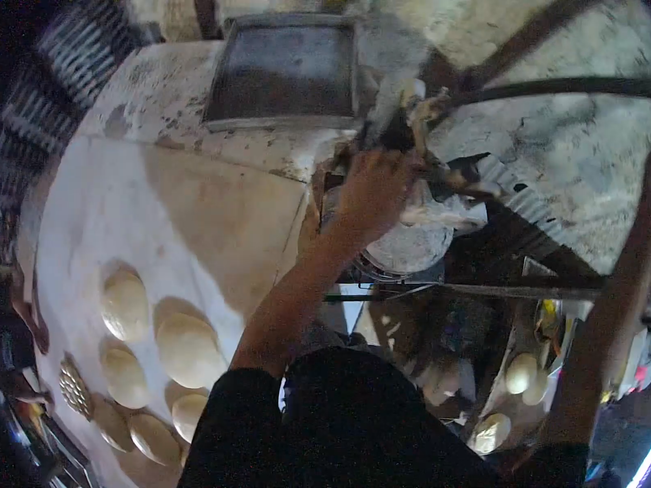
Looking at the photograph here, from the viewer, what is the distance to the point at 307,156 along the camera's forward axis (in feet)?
2.032

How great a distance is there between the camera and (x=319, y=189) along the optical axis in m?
0.604

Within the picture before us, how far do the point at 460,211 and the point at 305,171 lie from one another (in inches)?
15.13

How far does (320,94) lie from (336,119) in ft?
0.315

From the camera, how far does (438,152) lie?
1.230 metres

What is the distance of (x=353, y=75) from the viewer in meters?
0.586

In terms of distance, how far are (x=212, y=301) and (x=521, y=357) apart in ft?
3.569

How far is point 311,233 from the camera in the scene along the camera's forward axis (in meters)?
0.602

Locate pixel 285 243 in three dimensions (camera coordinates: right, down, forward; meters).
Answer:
(-0.095, 0.000, 0.594)

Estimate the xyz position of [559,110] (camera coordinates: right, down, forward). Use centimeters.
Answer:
(92.5, -58.5, 56.6)

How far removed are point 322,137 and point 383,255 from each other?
0.347m

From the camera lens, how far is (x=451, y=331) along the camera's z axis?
3.565 feet

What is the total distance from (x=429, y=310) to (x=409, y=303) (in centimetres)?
13.4

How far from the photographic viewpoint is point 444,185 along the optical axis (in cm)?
44.7

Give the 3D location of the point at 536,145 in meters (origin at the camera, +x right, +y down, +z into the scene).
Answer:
(0.961, -0.490, 0.790)

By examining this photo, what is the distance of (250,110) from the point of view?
61.6 cm

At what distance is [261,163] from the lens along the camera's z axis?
0.614m

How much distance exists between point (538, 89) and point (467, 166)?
0.651 metres
